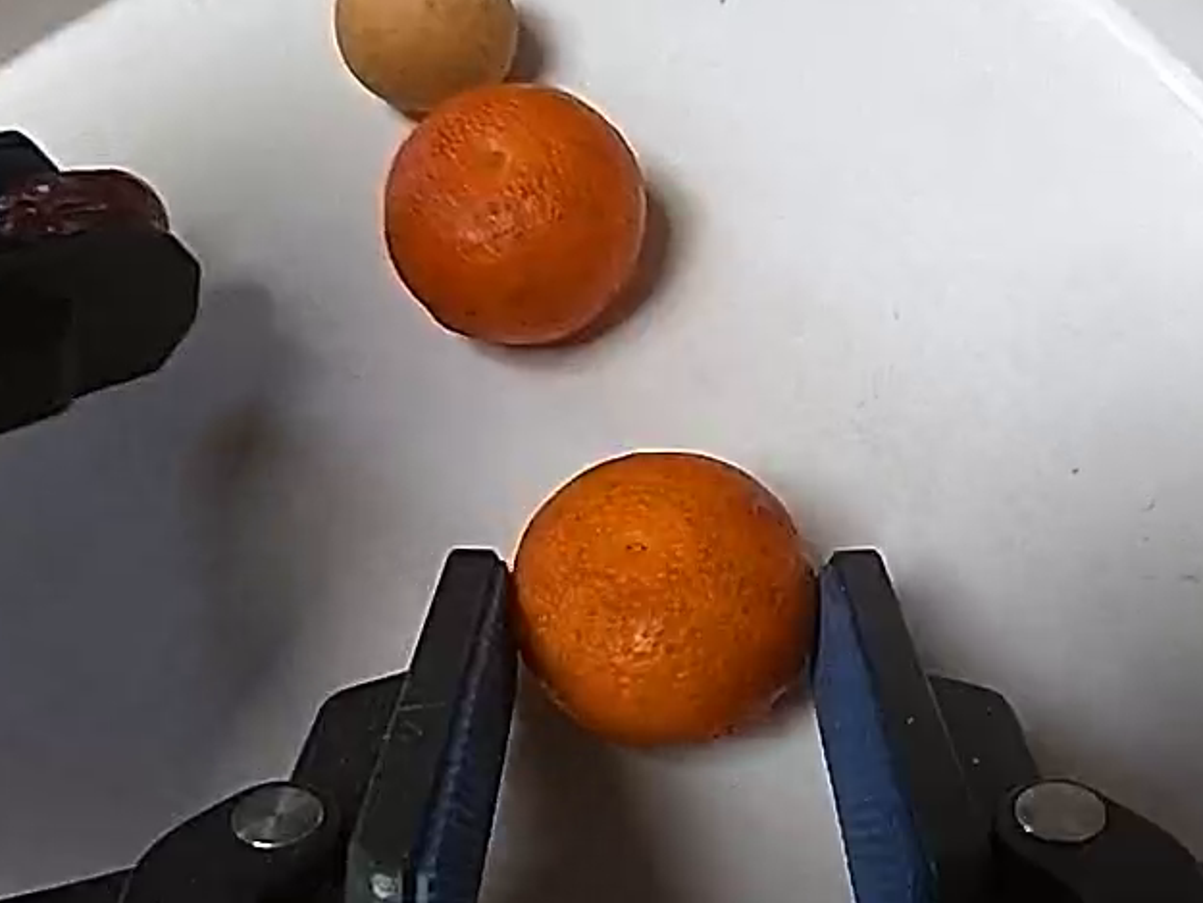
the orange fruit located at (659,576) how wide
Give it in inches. 1.1 inches
